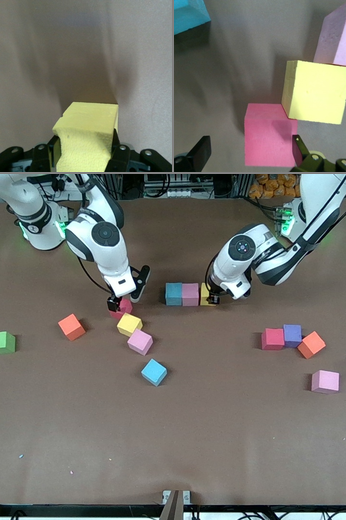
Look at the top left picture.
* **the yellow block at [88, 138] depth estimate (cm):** 12.7
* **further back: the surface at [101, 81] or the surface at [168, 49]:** surface at [101, 81]
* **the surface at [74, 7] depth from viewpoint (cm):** 15.2
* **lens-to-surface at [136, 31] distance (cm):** 14.2
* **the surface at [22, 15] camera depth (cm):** 17.0
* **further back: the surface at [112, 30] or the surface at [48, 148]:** surface at [112, 30]
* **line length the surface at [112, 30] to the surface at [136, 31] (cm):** 2.4
